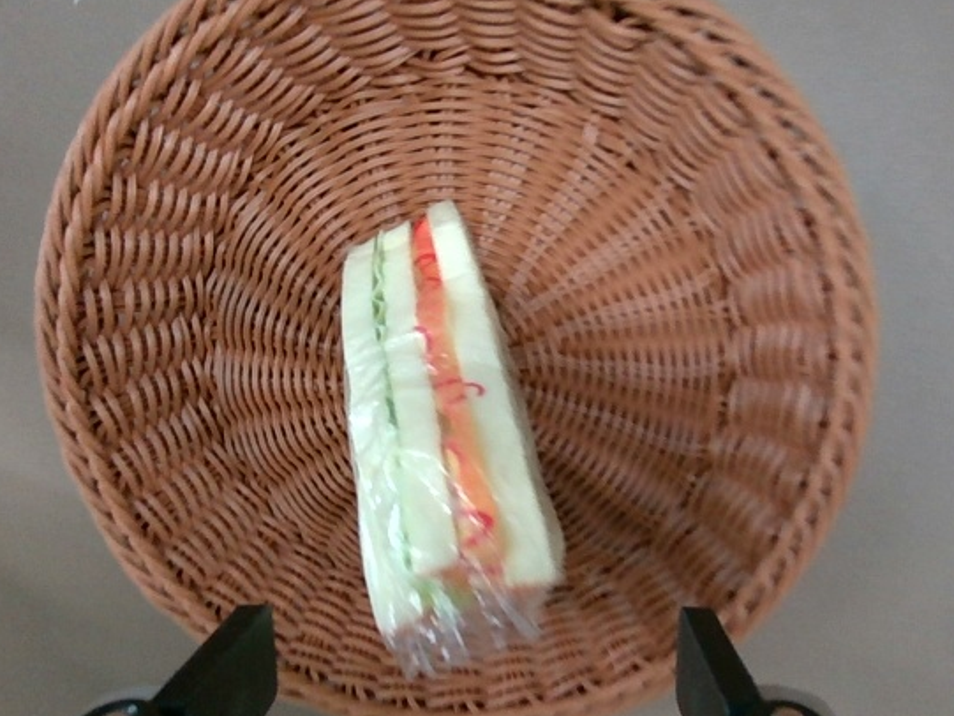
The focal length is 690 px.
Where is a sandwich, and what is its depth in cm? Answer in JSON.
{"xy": [443, 443], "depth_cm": 20.2}
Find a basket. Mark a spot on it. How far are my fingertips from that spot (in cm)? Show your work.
Where the fingertips would meet: at (481, 618), depth ≈ 16.3 cm
Basket: at (704, 321), depth ≈ 27.4 cm
Ahead = object depth − fingertip depth = 27.4 − 16.3 = 11.1 cm
Right of the fingertips ≈ 8.1 cm
Down from the fingertips ≈ -8.3 cm
Total distance = √(ahead² + right² + down²) = √(11.1² + 8.1² + (-8.3)²) = 16.1 cm
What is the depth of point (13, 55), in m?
0.282
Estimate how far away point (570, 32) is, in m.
0.231
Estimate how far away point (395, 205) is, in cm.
27.3
